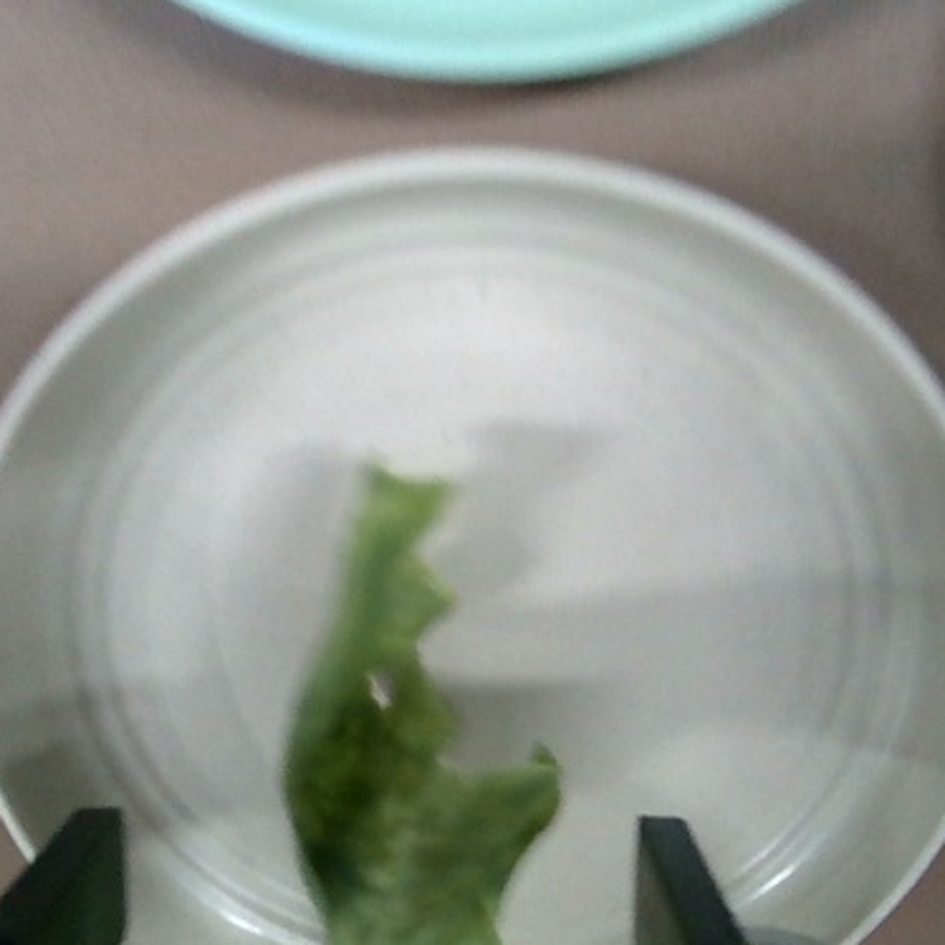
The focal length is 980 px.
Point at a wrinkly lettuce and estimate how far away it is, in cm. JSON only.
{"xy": [410, 840], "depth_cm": 16.9}
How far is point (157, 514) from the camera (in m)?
0.19
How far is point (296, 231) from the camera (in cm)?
16.3
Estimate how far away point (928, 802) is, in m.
0.18
